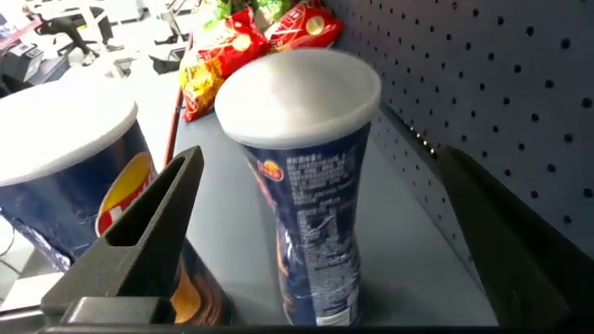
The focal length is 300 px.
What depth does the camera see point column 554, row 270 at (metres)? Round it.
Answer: 0.07m
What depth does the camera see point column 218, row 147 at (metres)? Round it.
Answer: 0.48m
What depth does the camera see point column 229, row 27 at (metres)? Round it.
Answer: 0.56m
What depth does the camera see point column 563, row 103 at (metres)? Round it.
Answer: 0.18m
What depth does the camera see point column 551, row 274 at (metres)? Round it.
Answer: 0.07m
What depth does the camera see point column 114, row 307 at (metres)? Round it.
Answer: 0.06m
